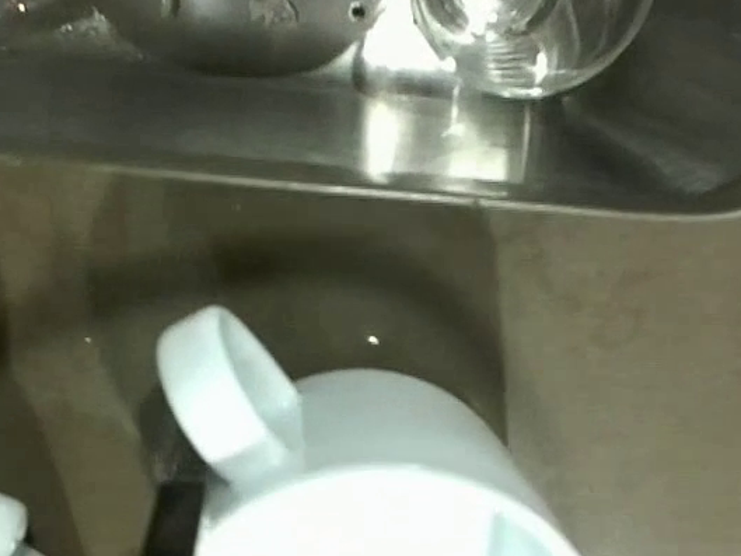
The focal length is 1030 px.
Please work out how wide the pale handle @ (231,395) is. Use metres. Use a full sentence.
Edge to edge, the pale handle @ (231,395) spans 0.032 metres.

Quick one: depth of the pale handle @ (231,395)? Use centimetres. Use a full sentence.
In this image, the depth of the pale handle @ (231,395) is roughly 17.6 centimetres.

